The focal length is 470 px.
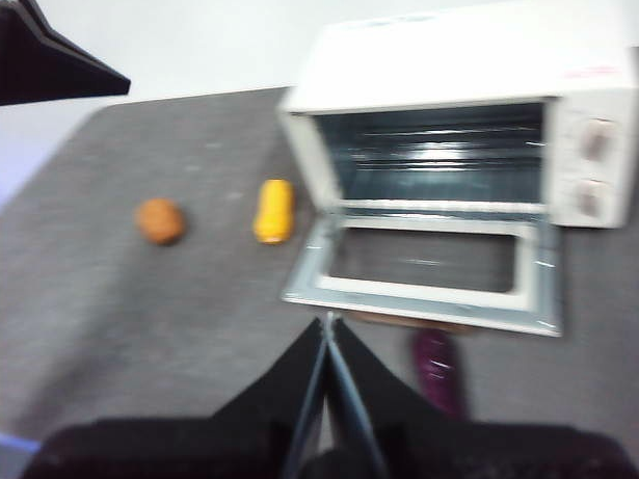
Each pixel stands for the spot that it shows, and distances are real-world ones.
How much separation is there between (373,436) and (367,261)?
536mm

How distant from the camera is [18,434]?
569 mm

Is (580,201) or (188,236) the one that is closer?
(580,201)

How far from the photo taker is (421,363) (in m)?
0.462

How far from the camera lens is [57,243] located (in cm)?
81.2

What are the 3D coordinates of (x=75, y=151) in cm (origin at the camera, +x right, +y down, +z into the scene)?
(-52.6, -19.1, 102.9)

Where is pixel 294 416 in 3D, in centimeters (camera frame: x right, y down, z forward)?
(-0.4, 3.0, 8.0)

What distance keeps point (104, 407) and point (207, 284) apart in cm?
19.2

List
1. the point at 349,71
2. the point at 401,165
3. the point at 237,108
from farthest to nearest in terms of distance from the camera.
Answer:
the point at 237,108
the point at 401,165
the point at 349,71

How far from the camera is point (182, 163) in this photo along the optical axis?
0.886m

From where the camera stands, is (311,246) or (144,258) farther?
(144,258)

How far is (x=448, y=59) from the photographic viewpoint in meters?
0.502

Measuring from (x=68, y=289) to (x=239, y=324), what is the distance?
1.025 feet

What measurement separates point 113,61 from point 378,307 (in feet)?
2.884

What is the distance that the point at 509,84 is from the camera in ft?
1.451

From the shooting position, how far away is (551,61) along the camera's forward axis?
0.450 meters

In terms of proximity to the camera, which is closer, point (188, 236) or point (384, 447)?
point (384, 447)

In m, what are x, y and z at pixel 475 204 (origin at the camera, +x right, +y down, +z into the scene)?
(0.187, -0.043, 0.559)

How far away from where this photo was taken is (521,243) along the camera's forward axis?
558 millimetres

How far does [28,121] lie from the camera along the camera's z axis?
1227 millimetres

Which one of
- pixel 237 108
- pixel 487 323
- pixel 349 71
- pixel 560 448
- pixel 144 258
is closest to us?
pixel 560 448

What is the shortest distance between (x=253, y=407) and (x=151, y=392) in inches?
21.05
